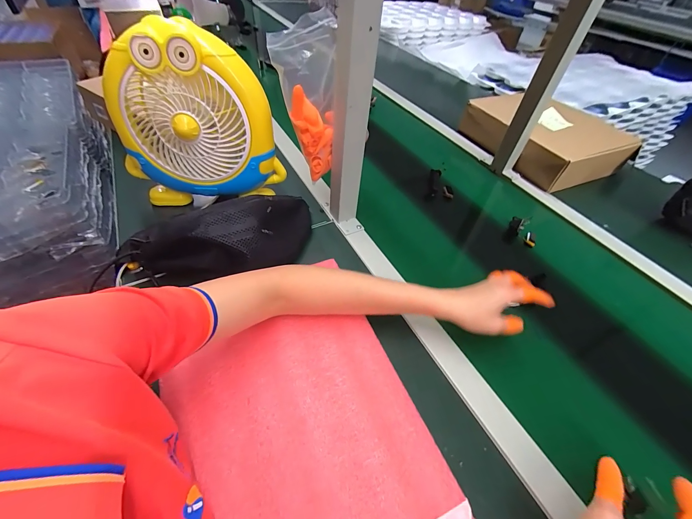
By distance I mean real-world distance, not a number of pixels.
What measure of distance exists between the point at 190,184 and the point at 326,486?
0.49 m

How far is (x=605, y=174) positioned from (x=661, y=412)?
571mm

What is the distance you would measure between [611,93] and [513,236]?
33.38 inches

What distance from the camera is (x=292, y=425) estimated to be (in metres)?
0.33

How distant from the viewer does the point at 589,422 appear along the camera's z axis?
0.38 meters

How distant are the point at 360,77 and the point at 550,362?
468 millimetres

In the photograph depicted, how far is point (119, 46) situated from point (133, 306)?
0.38 meters

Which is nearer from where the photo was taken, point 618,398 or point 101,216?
point 618,398

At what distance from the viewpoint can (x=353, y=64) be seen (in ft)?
1.20

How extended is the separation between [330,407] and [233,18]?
63.42 inches

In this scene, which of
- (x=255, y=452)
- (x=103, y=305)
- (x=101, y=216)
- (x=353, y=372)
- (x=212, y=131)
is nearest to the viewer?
(x=103, y=305)

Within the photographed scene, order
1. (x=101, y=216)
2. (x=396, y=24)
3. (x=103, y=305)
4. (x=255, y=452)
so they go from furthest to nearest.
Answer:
(x=396, y=24) > (x=101, y=216) > (x=255, y=452) > (x=103, y=305)

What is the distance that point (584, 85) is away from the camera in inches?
39.60

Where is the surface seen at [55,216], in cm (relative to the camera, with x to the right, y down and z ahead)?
(-44.3, -6.6, 45.7)

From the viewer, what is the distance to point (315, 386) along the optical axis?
0.35m

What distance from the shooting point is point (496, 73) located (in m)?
1.07

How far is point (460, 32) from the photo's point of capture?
5.412 feet

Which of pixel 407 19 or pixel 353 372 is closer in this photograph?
pixel 353 372

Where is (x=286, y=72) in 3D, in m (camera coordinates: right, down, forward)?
(-0.087, -0.277, 0.442)

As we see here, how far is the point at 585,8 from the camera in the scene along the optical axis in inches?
19.20

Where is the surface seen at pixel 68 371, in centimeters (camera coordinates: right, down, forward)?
(-15.8, 6.3, 17.0)

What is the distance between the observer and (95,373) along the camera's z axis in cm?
18.1

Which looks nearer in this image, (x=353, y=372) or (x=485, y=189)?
(x=353, y=372)
